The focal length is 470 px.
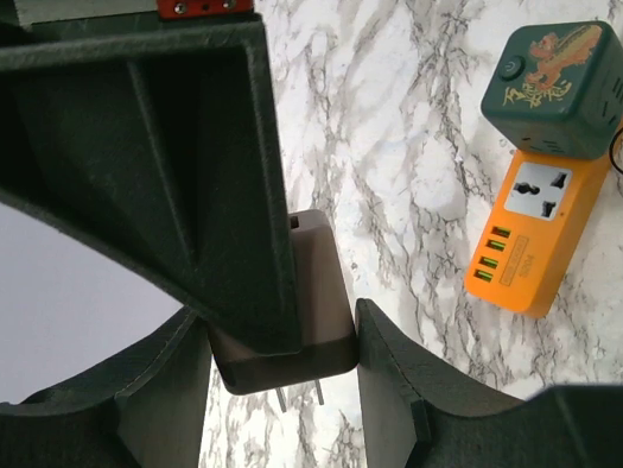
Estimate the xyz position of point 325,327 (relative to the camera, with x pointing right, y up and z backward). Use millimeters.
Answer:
(4, -25, -123)

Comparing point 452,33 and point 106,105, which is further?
point 452,33

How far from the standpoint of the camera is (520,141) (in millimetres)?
293

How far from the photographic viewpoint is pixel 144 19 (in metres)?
0.094

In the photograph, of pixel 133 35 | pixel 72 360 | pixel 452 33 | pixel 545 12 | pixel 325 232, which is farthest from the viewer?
pixel 72 360

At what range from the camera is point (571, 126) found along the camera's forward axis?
245 millimetres

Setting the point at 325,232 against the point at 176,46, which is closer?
the point at 176,46

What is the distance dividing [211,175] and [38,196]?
0.121ft

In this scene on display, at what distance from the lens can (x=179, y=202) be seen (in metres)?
0.101

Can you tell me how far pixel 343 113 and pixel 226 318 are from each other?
42.2 cm

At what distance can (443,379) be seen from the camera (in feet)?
0.269

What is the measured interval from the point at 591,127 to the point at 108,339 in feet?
1.782

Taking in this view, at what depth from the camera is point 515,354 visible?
12.41 inches

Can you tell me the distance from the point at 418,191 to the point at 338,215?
9.4 centimetres

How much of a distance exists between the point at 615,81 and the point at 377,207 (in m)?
0.219

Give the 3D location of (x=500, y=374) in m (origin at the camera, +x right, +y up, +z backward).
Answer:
(0.131, -0.098, -0.319)

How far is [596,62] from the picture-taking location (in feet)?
0.780

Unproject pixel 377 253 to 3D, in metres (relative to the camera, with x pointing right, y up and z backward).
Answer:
(0.060, -0.018, -0.424)

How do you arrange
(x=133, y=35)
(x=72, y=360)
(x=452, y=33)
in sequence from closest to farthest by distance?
(x=133, y=35) → (x=452, y=33) → (x=72, y=360)

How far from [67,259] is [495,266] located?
47.5 centimetres

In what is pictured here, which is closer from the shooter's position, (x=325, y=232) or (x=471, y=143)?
(x=325, y=232)

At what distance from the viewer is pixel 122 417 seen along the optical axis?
0.231 feet

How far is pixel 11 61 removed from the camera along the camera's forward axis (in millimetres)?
80
